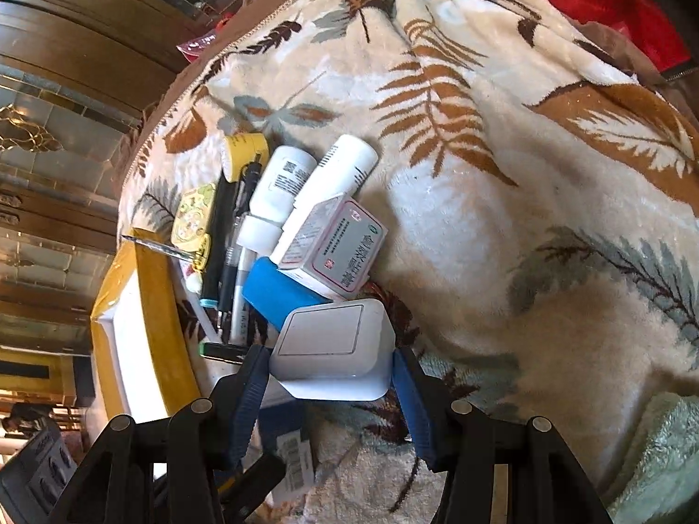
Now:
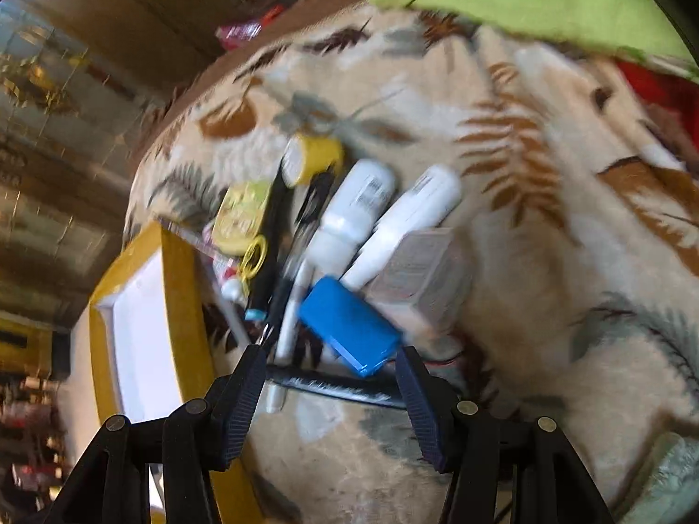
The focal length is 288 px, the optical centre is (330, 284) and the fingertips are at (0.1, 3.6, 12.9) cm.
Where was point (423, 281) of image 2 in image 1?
[313, 242]
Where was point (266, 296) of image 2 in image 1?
[216, 284]
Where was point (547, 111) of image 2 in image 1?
[471, 56]
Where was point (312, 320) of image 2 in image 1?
[253, 300]
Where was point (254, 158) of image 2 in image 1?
[207, 163]
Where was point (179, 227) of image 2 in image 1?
[148, 237]
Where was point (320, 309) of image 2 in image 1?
[258, 288]
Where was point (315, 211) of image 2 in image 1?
[247, 200]
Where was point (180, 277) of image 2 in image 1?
[153, 280]
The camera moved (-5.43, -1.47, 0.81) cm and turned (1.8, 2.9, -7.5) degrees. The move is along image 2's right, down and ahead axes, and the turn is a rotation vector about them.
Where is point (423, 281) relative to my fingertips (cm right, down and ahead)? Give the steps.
In image 1: (313, 242)
Lens distortion: small
With the camera's turn undone = (313, 242) rotated by (-1.8, -2.9, 7.5) degrees = (304, 248)
Parallax in x = 304 - 423 = -119 px
Pixels from centre = 304 - 330 = -26 px
Depth = (focal length * move right - pixels from centre * move ahead) / parallax = (288 * (-5.43) - (-26) * 0.81) / (-119) = (-1563.84 - (-21.06)) / (-119) = -1542.78 / (-119) = 13.0 cm
Right of the camera = (x - centre x) * depth / focal length = (423 - 330) * 13.0 / 288 = 4.2 cm
Down from the camera = (y - centre y) * depth / focal length = (281 - 284) * 13.0 / 288 = -0.1 cm
From the fingertips = (right, down, depth) - fingertips = (4.2, -0.1, 13.0) - (0.1, 3.6, 12.9) = (4.1, -3.7, 0.1) cm
Between the fingers? no
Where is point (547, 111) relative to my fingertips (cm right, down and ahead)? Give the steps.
In image 1: (471, 56)
Lens distortion: too large to triangulate
Depth ≈ 14.3 cm
Right of the camera ≈ 16.8 cm
Down from the camera ≈ -13.3 cm
From the fingertips = (right, down, depth) - fingertips = (16.8, -13.3, 14.3) - (0.1, 3.6, 12.9) = (16.7, -16.9, 1.4) cm
Between the fingers? no
